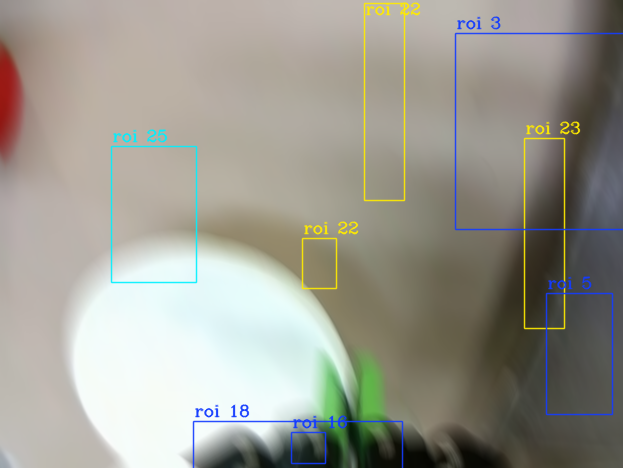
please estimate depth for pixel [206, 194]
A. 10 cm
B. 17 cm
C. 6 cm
B
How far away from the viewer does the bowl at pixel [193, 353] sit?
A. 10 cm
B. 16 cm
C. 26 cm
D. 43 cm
B
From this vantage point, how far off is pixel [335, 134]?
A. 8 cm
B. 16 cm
B
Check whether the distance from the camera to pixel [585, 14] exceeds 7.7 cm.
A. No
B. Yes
B
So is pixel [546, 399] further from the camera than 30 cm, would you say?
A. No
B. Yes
A
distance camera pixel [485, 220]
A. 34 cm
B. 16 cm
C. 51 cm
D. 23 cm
B
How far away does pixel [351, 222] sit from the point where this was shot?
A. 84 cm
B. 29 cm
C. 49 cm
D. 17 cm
D
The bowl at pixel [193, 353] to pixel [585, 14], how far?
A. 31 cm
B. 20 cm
B
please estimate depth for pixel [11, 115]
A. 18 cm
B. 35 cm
A
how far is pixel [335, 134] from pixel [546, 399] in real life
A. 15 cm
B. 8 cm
A
